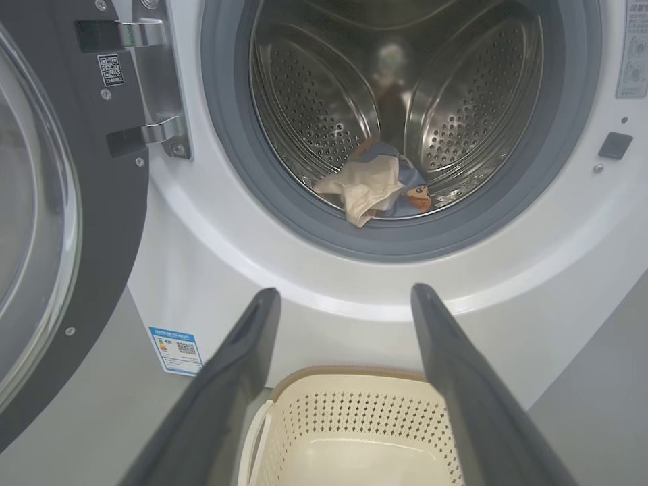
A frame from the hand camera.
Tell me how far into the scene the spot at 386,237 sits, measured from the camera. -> 37.0 cm
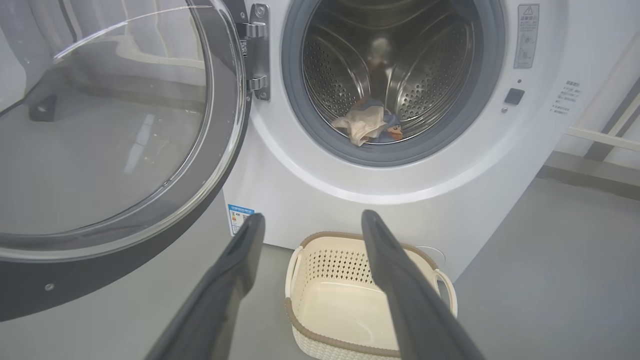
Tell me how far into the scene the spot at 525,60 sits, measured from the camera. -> 33.7 cm
